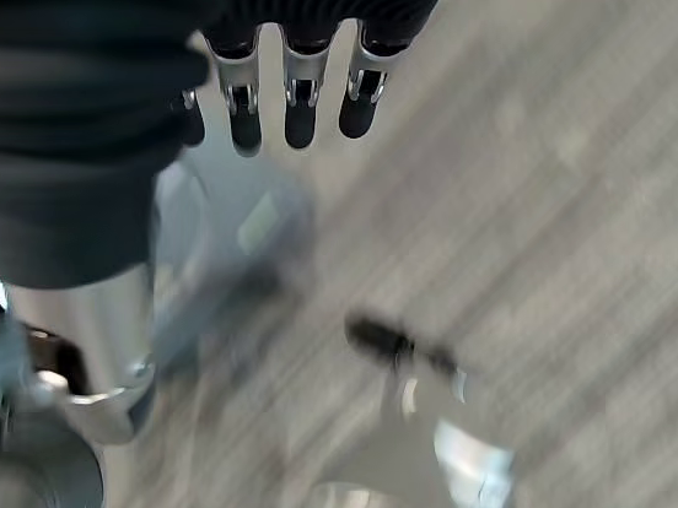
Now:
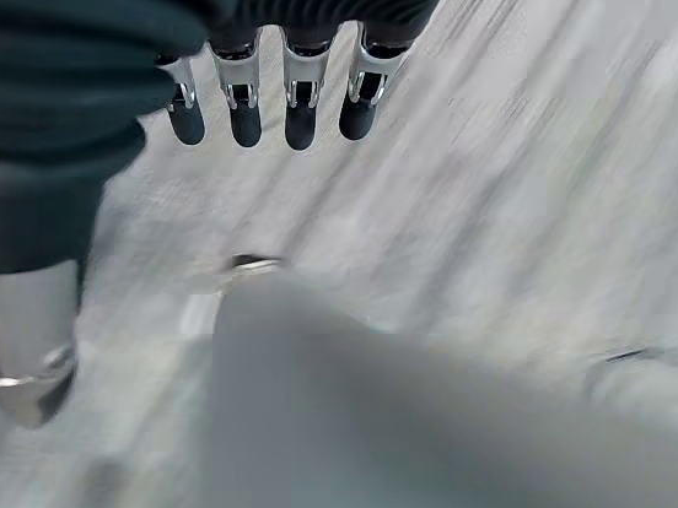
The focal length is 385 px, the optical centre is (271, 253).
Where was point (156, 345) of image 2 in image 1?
[341, 426]
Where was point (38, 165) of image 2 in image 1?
on the gripper
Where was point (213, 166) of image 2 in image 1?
[397, 297]
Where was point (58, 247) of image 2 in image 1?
on the gripper
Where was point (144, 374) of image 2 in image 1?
[331, 445]
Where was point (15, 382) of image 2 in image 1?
on the gripper
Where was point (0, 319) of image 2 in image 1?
on the gripper
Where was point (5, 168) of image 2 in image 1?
on the gripper
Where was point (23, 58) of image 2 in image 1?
on the gripper
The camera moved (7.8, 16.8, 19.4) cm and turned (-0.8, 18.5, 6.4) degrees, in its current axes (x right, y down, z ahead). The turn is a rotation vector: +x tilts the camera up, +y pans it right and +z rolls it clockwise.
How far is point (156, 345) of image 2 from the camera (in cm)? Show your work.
In image 1: (341, 426)
Lens distortion: small
With the camera's turn undone = (341, 426) rotated by (0.8, -18.5, -6.4) degrees = (234, 415)
Disparity in x = 234 − 156 = 78 px
Pixels from centre = 234 − 271 = -37 px
Depth = (focal length × move right − pixels from centre × move ahead) / disparity = (385 × 7.8 − (-37) × 19.4) / 78 = (3003 − (-717.8)) / 78 = 3720.8 / 78 = 47.7 cm
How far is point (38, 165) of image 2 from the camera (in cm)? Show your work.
In image 1: it moves with the camera, so can't triangulate
Estimated depth ≈ 5.1 cm
